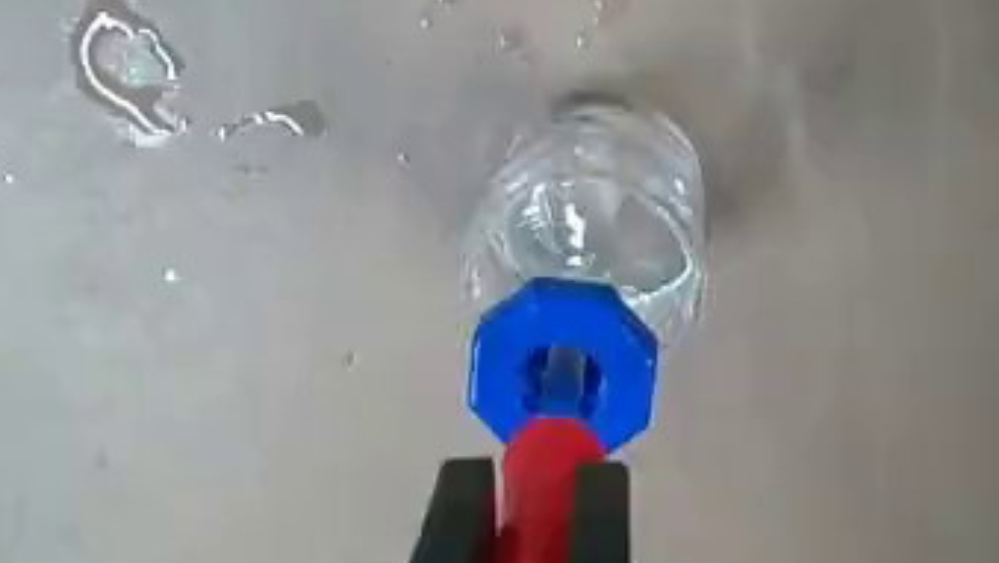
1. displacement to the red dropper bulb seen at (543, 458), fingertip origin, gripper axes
right 0 millimeters, up 7 millimeters, forward 2 millimeters
